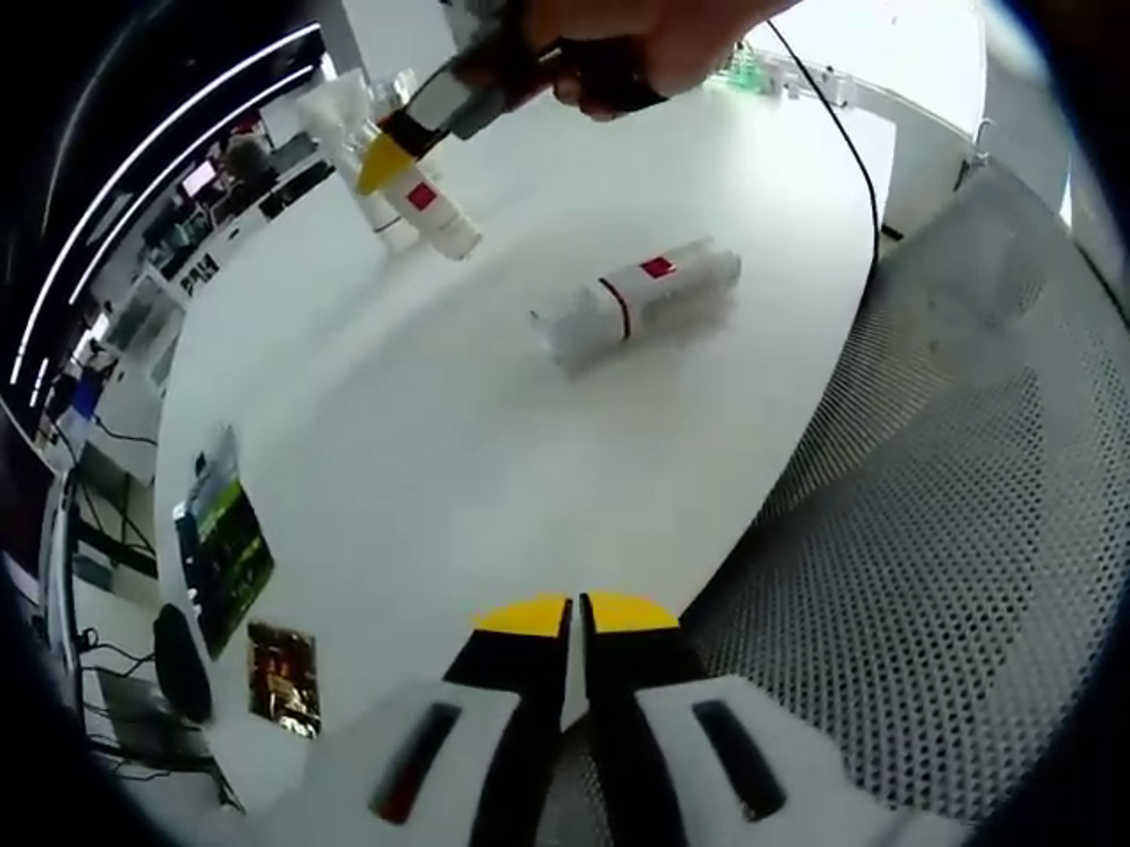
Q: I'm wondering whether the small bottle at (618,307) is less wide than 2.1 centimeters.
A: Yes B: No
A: B
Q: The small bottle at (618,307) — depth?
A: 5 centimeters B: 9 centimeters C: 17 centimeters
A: C
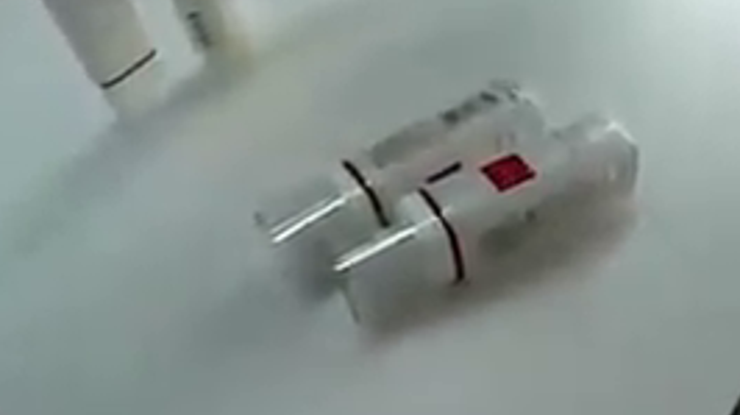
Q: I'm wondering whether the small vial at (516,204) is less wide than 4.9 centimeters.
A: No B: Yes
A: B
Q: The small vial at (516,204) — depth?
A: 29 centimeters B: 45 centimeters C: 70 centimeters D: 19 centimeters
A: D
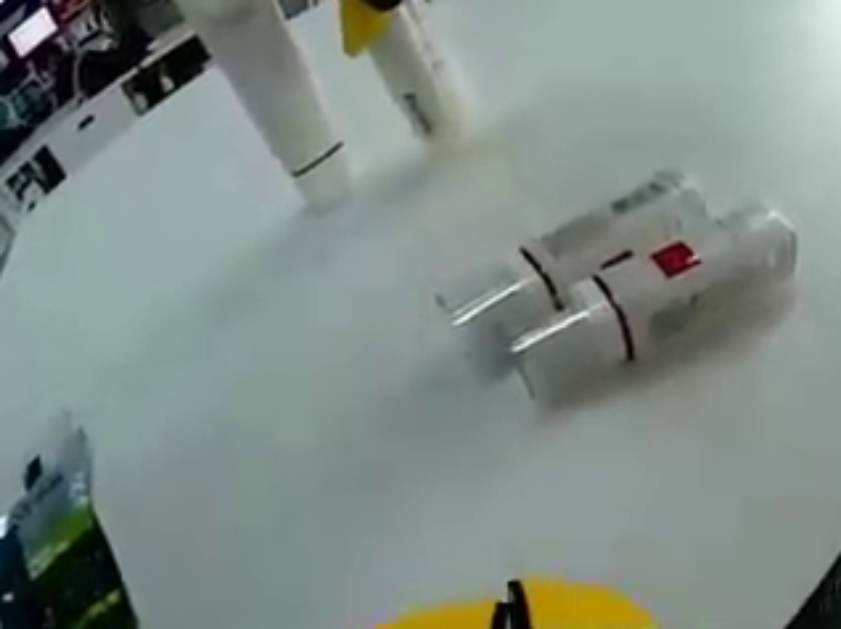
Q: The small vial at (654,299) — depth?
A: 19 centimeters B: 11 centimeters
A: A
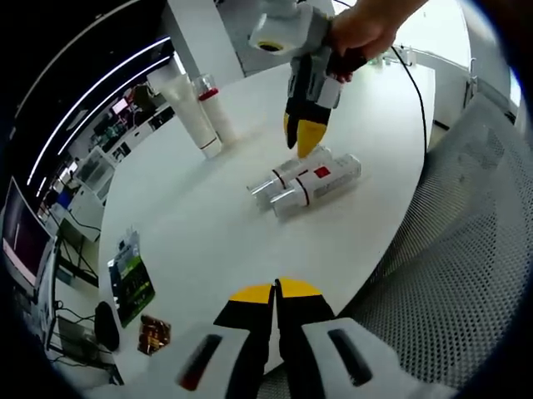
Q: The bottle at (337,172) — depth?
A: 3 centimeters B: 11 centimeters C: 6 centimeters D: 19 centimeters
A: D
